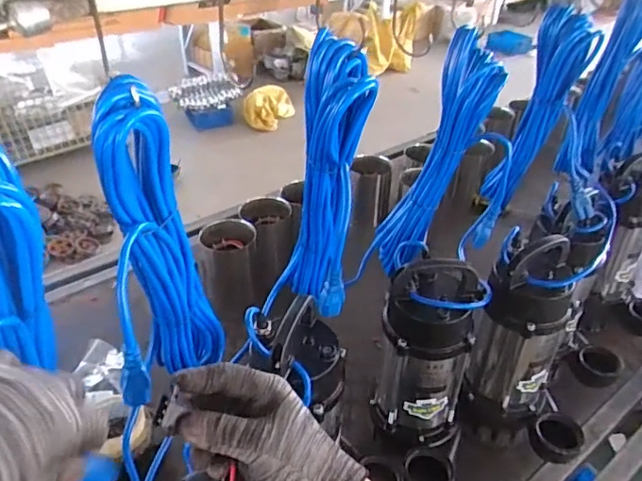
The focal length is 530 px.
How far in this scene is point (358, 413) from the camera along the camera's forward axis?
0.964 metres

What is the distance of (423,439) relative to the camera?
83.0cm

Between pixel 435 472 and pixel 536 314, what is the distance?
28.1 cm

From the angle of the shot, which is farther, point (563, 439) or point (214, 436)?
point (563, 439)

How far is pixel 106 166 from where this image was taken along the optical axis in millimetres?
414

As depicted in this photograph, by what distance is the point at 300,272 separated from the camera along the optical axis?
2.231 feet

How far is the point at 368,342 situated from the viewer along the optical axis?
3.670 ft

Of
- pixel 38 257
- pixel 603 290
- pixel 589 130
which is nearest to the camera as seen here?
pixel 38 257

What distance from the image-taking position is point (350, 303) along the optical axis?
1.157m

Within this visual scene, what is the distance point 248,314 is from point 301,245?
0.111 metres

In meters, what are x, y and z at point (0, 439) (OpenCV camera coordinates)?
(-0.174, 0.109, 0.288)

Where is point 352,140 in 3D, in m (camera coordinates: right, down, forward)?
(0.034, -0.109, 0.575)

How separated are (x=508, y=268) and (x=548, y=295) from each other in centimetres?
6.4

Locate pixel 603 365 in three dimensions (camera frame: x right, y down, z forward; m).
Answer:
(0.507, 0.224, 0.949)

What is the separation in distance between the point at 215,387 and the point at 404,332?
366mm

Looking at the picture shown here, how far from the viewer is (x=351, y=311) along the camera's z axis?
1153 mm

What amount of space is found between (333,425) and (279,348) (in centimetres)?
17.3

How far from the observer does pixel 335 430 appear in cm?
70.8

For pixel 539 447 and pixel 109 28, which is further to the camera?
pixel 539 447

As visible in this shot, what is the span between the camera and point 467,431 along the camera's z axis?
0.947 metres

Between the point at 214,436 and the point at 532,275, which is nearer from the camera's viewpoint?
the point at 214,436

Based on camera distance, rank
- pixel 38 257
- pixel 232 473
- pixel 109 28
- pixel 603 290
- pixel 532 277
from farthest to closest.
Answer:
pixel 603 290 > pixel 532 277 > pixel 109 28 > pixel 232 473 > pixel 38 257

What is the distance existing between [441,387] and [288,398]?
1.375 ft
